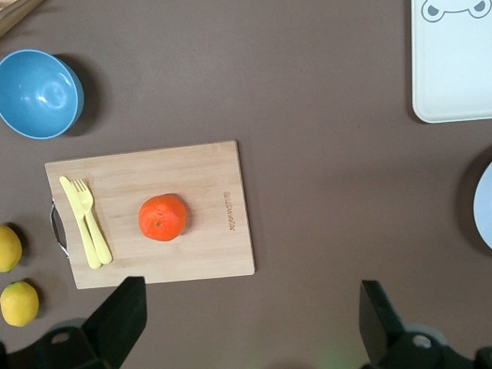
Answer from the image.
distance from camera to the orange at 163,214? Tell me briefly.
Looking through the camera, the orange at 163,214 is about 56.3cm away.
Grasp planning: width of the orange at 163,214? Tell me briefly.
The orange at 163,214 measures 7.2cm across.
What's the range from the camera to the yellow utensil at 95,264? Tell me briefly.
The yellow utensil at 95,264 is at a depth of 63.8cm.
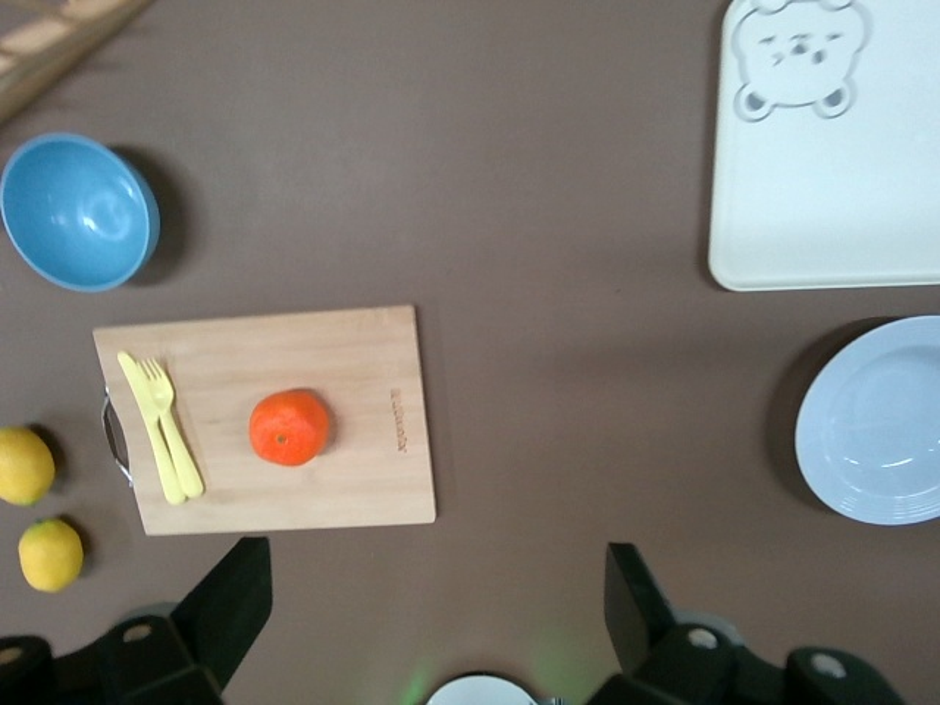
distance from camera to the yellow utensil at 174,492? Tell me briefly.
Looking through the camera, the yellow utensil at 174,492 is about 61.0cm away.
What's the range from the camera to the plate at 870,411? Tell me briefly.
The plate at 870,411 is at a depth of 57.4cm.
